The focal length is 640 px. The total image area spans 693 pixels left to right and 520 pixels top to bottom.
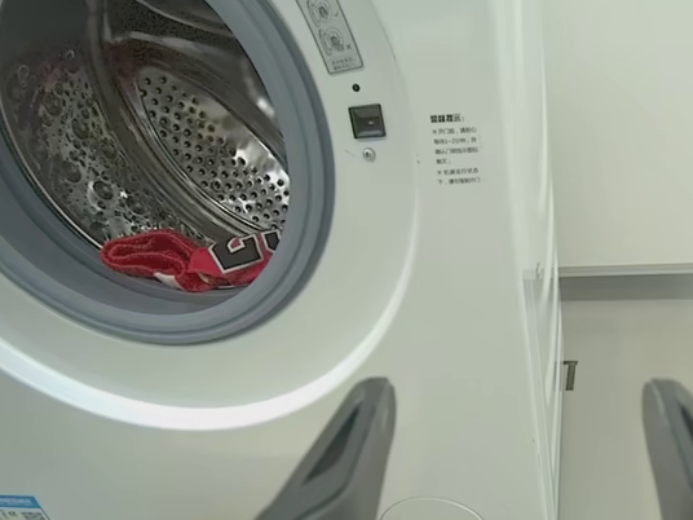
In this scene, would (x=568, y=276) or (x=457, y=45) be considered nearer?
(x=457, y=45)

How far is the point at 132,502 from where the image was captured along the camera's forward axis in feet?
2.080

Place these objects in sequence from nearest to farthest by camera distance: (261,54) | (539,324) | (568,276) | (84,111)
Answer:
1. (261,54)
2. (539,324)
3. (84,111)
4. (568,276)

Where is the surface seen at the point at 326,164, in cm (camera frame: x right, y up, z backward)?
(-1.1, 6.3, -45.2)

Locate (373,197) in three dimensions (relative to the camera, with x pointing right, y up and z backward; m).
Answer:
(0.019, 0.042, -0.450)

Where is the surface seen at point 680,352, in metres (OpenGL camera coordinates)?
(0.491, -0.132, -0.862)

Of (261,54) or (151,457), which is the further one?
(151,457)

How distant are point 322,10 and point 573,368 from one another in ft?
2.164

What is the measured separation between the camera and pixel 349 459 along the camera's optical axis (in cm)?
8.5

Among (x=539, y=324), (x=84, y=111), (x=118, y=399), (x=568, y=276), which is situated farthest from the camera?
(x=568, y=276)

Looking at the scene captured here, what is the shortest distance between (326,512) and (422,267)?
0.370m

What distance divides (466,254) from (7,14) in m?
0.415

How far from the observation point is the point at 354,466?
3.29 inches

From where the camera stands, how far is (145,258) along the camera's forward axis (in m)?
0.609

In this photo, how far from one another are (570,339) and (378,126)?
65.1 centimetres

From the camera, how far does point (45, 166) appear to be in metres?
0.649

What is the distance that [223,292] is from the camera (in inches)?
22.55

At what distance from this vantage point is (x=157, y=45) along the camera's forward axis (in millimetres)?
833

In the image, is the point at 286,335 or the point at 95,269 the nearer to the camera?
the point at 286,335

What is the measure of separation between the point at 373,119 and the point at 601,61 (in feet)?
1.960

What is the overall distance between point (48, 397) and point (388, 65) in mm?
408

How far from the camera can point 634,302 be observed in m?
1.024

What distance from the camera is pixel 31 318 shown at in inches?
23.08
